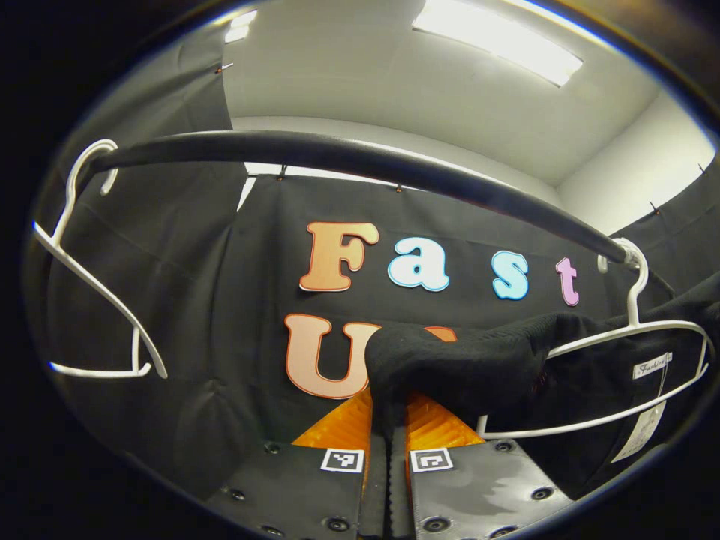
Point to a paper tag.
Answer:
(640, 431)

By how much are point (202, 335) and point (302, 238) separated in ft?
1.628

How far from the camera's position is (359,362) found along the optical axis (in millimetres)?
643

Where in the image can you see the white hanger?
[635, 326]

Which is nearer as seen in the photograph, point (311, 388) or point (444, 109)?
point (311, 388)

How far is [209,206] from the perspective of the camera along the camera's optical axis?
0.669 m

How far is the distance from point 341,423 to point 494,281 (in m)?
0.812

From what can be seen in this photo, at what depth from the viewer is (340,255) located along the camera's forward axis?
2.543ft

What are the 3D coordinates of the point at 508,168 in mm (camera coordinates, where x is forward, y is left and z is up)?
(1814, -1414, 1149)

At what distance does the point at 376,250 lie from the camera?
2.611 feet

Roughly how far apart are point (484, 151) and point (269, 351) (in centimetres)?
241.5

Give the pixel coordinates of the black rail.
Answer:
(360, 161)

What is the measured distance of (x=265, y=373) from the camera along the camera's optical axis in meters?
0.655

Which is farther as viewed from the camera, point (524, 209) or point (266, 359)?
point (266, 359)

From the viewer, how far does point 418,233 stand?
0.846 metres

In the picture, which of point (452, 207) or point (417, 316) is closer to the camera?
point (417, 316)

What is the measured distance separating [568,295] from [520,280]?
23.5 cm

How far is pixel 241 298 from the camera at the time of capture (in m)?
0.707

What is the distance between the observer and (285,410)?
618 millimetres

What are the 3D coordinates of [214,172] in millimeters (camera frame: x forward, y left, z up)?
(665, 525, 385)
